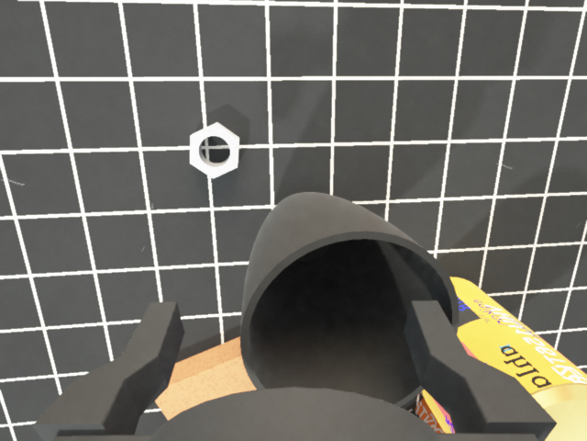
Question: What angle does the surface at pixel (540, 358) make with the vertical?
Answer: around 0 degrees

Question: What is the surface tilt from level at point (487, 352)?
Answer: around 90 degrees

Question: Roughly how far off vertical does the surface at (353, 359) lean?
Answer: around 3 degrees

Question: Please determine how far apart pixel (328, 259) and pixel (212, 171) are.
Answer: around 0.090 metres

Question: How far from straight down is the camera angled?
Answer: around 19 degrees

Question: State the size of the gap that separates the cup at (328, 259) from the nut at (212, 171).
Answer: around 0.030 metres

